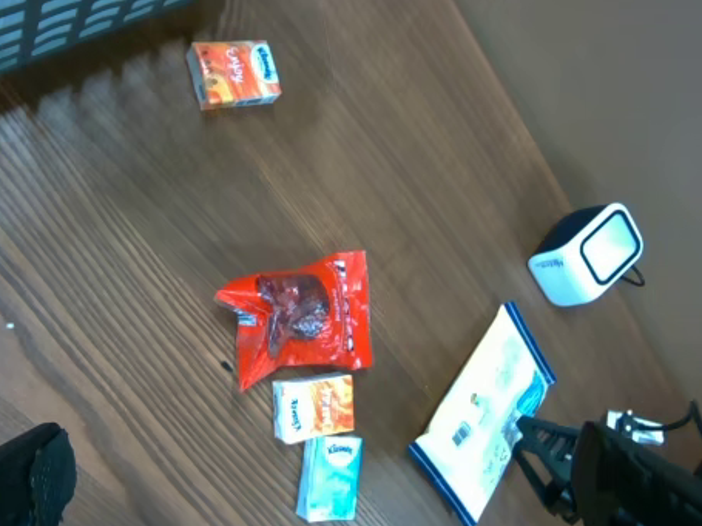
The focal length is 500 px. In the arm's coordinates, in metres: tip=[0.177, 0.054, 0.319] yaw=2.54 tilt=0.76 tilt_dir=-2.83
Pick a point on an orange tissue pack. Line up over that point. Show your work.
Orange tissue pack: pixel (232, 65)
Where the gripper would land: (101, 358)
Error right in the image ≈ 0.086 m
Error up in the image ≈ 0.252 m
Image right, in the arm's axes = (cos(yaw), sin(yaw)) = (cos(2.54), sin(2.54)) = (-0.824, 0.566)
Image up, in the arm's axes = (-sin(yaw), cos(yaw)) = (-0.566, -0.824)
Move = error right × image right + error up × image up = 0.086 × (-0.824, 0.566) + 0.252 × (-0.566, -0.824) = (-0.213, -0.159) m
Target = tip + move = (0.177, 0.054) + (-0.213, -0.159) = (-0.036, -0.105) m
Distance to move = √((-0.213)² + (-0.159)²) = 0.266 m
Lined up already (within 0.02 m)? 0.266 ≥ 0.02, so no
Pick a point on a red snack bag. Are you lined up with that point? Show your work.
Red snack bag: pixel (303, 307)
Where the gripper would land: (101, 358)
Error right in the image ≈ 0.151 m
Error up in the image ≈ 0.043 m
Image right, in the arm's axes = (cos(yaw), sin(yaw)) = (cos(2.54), sin(2.54)) = (-0.824, 0.566)
Image up, in the arm's axes = (-sin(yaw), cos(yaw)) = (-0.566, -0.824)
Move = error right × image right + error up × image up = 0.151 × (-0.824, 0.566) + 0.043 × (-0.566, -0.824) = (-0.149, 0.050) m
Target = tip + move = (0.177, 0.054) + (-0.149, 0.050) = (0.028, 0.104) m
Distance to move = √((-0.149)² + 0.050²) = 0.157 m
Lined up (within 0.02 m)? 0.157 ≥ 0.02, so no
